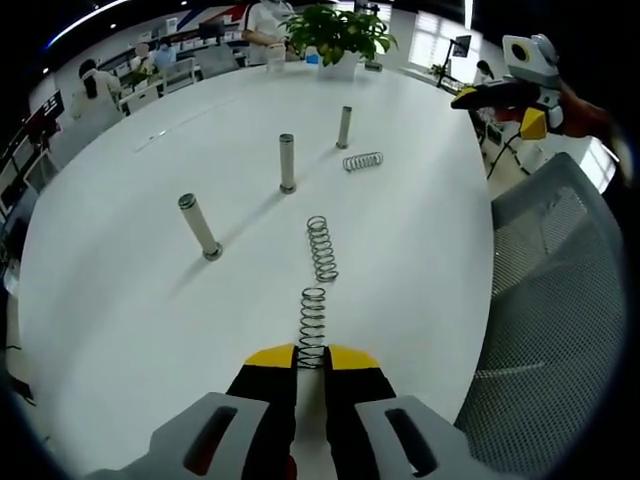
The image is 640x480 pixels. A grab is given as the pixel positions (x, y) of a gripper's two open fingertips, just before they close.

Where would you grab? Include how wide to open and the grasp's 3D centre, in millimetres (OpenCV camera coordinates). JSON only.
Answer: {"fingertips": [[274, 163], [301, 168]], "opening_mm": 26, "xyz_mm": [-25, -75, 178]}

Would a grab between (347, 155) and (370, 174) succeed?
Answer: Yes

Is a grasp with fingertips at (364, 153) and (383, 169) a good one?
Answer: Yes

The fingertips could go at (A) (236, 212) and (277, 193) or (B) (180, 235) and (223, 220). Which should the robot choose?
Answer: B

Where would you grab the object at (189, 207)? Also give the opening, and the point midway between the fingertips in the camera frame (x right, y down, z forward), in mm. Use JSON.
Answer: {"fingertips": [[181, 243], [221, 218]], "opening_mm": 34, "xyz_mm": [-79, -13, 132]}

